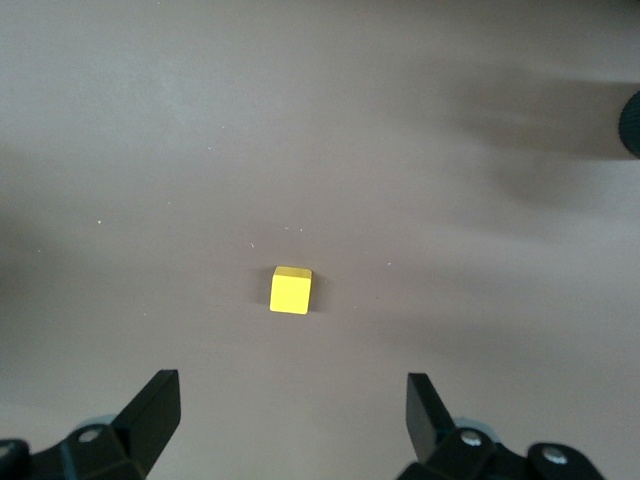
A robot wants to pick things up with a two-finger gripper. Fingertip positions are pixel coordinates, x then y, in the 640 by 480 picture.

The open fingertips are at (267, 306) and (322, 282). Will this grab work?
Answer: Yes

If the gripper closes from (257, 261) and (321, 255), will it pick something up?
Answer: No

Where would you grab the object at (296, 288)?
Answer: [[267, 285], [317, 290]]

